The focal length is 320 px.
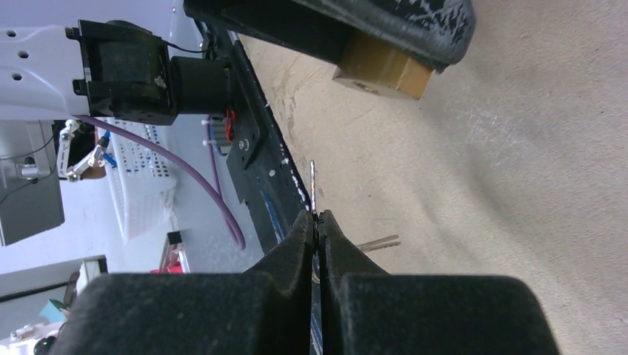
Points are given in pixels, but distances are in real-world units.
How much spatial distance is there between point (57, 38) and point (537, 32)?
0.34 meters

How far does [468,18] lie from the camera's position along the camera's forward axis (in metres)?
0.08

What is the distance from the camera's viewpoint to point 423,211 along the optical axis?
18.7 centimetres

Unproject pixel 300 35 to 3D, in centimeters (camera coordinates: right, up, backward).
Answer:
(-0.8, 5.9, -12.8)

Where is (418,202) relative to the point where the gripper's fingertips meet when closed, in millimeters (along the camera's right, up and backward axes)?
(60, 4, -40)

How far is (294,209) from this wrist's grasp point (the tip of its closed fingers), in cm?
15.7

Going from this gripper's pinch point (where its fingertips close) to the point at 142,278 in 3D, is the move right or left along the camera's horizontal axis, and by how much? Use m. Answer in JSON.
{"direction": "left", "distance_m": 0.017}

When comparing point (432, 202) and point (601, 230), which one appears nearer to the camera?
point (601, 230)

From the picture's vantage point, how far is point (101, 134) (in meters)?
0.84

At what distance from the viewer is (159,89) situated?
12.07 inches

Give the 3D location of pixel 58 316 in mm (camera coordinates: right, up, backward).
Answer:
(-1653, -847, -2006)

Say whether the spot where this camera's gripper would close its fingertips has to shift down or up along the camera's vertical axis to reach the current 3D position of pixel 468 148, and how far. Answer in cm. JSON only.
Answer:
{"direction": "up", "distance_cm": 3.2}

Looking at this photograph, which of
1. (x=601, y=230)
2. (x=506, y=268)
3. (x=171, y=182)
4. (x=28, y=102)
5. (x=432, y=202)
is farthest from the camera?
(x=171, y=182)

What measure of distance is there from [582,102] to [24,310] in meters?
2.87

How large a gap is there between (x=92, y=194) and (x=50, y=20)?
2.40 meters

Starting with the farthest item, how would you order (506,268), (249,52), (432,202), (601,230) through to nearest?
1. (249,52)
2. (432,202)
3. (506,268)
4. (601,230)

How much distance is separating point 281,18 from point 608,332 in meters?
0.17

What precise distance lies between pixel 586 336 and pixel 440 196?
8.4cm

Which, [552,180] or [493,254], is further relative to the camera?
[493,254]

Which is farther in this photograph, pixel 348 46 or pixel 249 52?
pixel 249 52

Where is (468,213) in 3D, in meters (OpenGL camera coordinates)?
(0.076, -0.016, -0.165)

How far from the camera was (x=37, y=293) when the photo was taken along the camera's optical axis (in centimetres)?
208.7

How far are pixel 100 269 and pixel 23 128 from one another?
1.72m

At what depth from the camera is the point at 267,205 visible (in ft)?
1.12

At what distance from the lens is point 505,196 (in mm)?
148

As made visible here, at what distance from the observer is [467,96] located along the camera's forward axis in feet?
0.52

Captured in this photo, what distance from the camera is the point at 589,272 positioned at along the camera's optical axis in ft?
0.41
